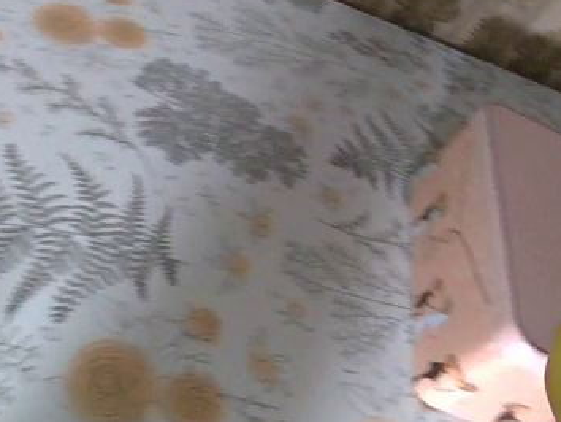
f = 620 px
the pink box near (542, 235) horizontal side vs hand: right
remaining gripper advance to the pink box: 8.2 in
